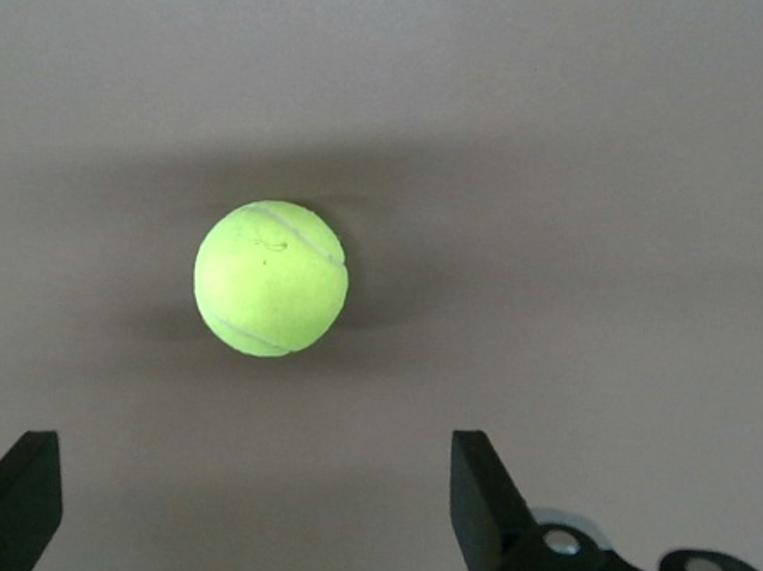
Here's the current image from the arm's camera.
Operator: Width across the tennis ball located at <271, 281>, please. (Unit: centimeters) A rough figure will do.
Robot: 6
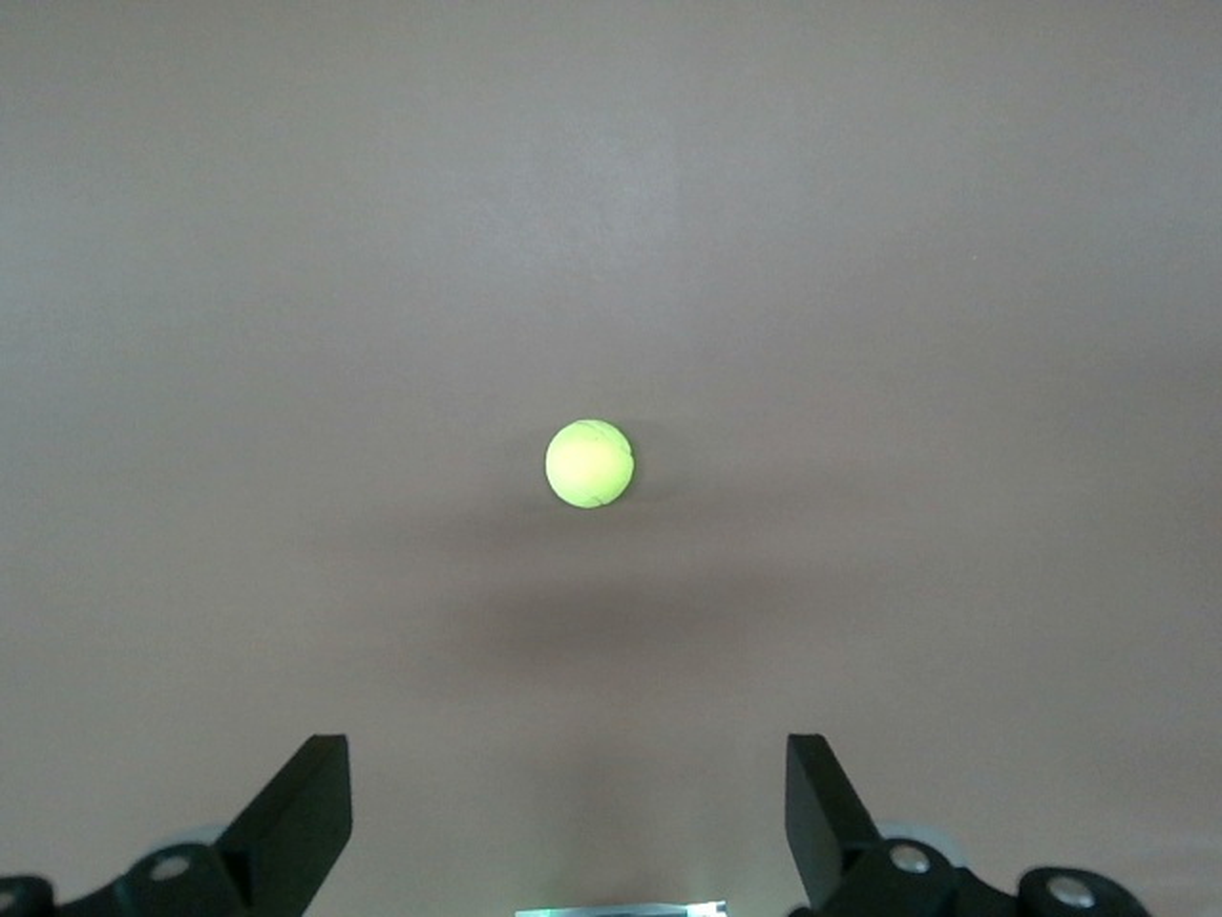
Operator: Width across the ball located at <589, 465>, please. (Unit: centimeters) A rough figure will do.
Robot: 7
